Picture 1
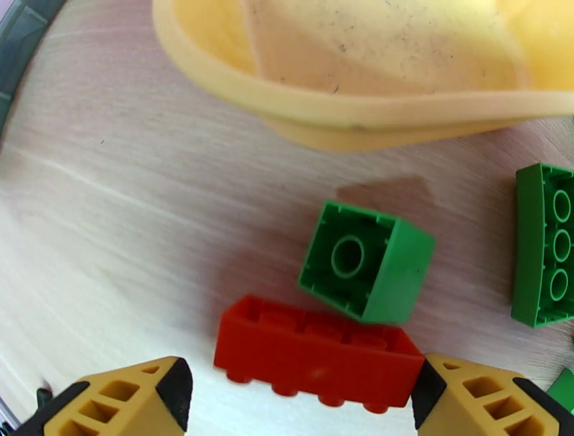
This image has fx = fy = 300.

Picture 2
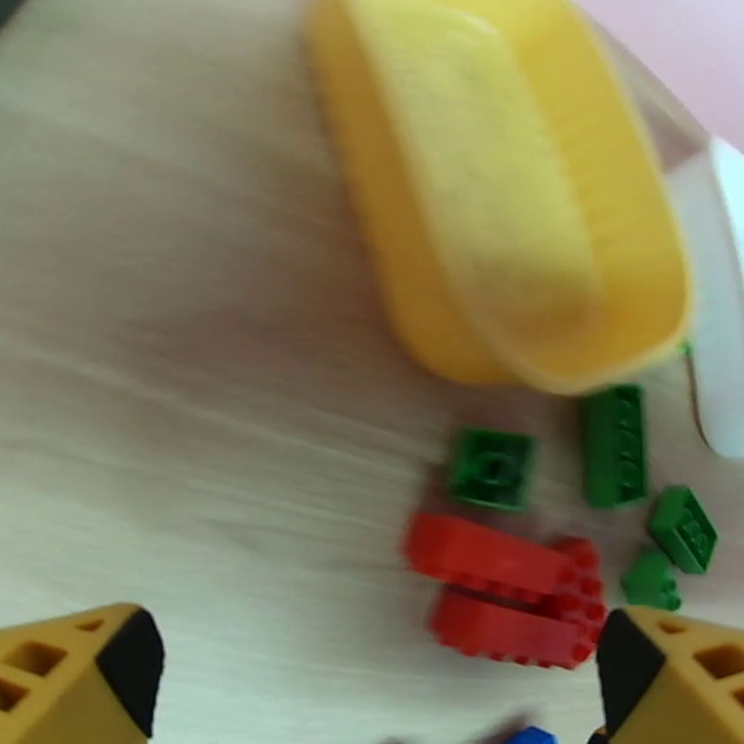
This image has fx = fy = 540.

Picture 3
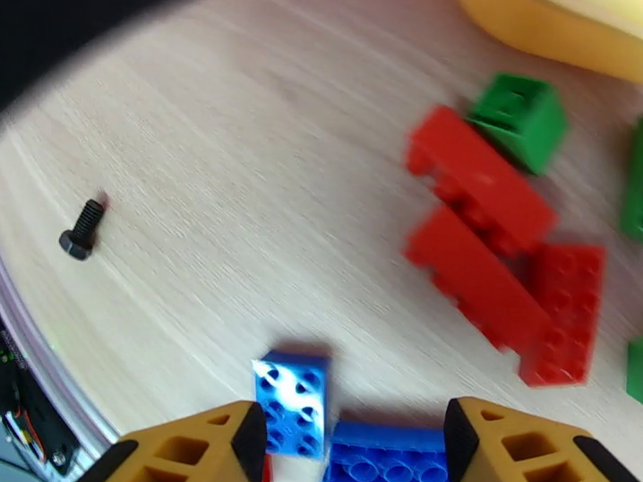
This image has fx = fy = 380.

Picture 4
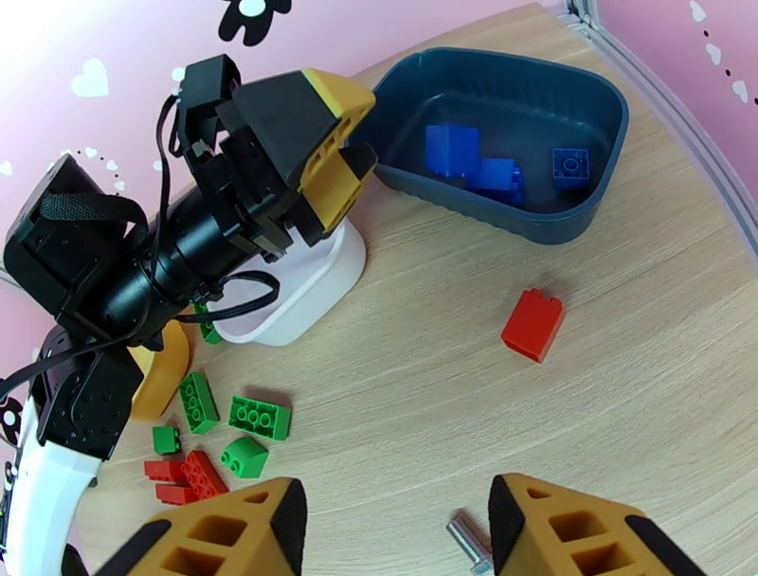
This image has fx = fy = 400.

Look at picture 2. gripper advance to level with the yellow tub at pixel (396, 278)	14.0 cm.
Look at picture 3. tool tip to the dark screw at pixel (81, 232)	18.6 cm.
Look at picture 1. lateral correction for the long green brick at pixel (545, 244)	Right.
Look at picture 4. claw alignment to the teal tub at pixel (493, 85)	10.2 cm right and 11.5 cm up.
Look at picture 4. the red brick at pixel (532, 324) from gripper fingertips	19.8 cm.
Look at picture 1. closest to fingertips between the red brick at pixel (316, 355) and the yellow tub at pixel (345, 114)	The red brick.
